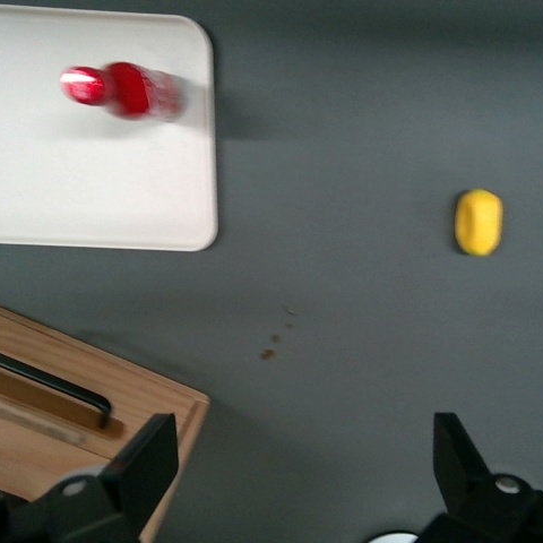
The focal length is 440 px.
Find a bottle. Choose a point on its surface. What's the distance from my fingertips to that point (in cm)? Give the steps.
Where the fingertips would meet: at (300, 421), depth: about 15.5 cm
Bottle: at (132, 91), depth: about 38.2 cm
Ahead = object depth - fingertip depth = 38.2 - 15.5 = 22.7 cm
Right of the fingertips: about -16.2 cm
Down from the fingertips: about -21.3 cm
Total distance = sqrt(ahead^2 + right^2 + down^2) = sqrt(22.7^2 + (-16.2)^2 + (-21.3)^2) = 35.1 cm
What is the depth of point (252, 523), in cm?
71.1
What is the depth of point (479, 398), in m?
0.646
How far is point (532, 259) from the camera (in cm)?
57.9
